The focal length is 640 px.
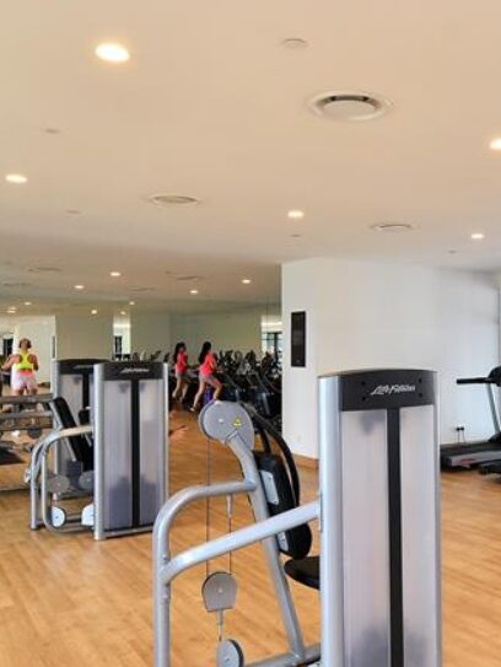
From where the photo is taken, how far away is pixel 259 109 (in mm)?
3085

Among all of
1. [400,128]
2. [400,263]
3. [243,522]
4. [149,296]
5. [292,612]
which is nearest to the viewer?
[292,612]

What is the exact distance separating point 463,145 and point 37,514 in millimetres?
4382

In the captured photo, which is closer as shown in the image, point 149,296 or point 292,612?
point 292,612

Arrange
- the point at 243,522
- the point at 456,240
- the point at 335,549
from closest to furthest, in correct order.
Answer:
the point at 335,549 → the point at 243,522 → the point at 456,240

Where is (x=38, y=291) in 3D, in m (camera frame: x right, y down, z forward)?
(-4.08, -0.80, 12.46)

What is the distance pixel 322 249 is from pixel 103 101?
4627mm

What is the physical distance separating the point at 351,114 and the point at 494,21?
0.96 metres

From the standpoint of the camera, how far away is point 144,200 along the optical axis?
16.2 ft

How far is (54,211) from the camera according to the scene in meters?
5.34

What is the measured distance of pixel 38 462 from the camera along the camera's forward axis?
206 inches

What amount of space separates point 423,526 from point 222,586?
2.80 feet

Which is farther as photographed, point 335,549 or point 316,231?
point 316,231

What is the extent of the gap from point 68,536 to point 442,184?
3846 millimetres

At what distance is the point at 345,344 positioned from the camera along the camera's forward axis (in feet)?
26.9

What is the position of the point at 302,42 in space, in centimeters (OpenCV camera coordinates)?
(20, -110, 240)

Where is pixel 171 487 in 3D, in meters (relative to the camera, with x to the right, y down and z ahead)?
(-0.85, 1.65, 6.88)

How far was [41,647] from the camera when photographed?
10.1 feet

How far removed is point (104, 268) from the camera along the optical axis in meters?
9.02

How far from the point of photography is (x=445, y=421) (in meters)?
9.27

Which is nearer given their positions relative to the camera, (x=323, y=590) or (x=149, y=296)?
(x=323, y=590)

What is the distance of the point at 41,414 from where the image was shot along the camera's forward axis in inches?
255

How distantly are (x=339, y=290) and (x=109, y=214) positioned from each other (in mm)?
3597
